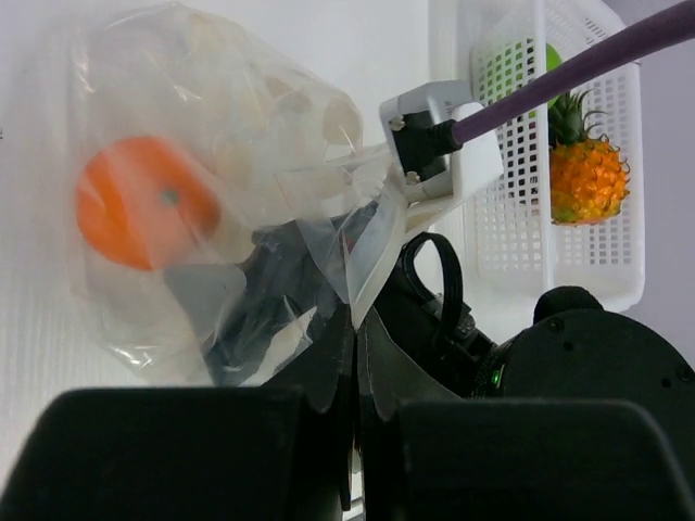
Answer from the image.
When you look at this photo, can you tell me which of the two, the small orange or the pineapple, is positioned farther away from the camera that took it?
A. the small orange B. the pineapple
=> B
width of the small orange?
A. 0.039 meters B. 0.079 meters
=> B
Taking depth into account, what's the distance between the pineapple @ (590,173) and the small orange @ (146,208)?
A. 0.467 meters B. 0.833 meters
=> A
